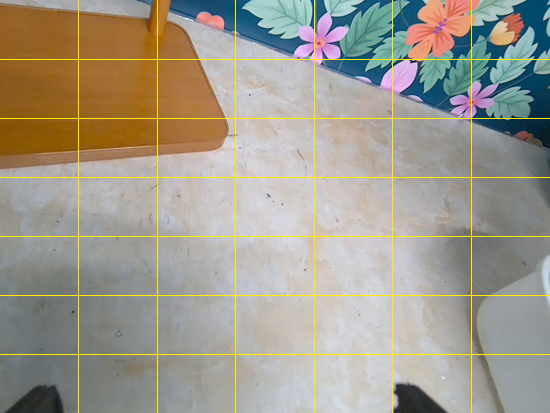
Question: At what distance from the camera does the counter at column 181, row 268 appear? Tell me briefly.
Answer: Depth: 21.6 cm.

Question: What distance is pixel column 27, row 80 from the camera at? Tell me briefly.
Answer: Maybe 22.2 cm.

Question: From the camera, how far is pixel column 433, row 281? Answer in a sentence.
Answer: The depth is 31.0 cm.

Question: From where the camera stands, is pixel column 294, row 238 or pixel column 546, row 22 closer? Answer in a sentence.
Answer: The closer one is pixel column 294, row 238.

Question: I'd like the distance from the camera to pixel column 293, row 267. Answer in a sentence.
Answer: That's 25.4 cm.

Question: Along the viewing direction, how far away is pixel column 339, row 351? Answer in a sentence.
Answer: I'd say 23.6 cm.

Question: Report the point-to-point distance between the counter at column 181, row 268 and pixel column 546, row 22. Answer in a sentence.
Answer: The distance is about 49.3 cm.

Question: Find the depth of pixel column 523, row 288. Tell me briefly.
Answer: Roughly 26.5 cm.

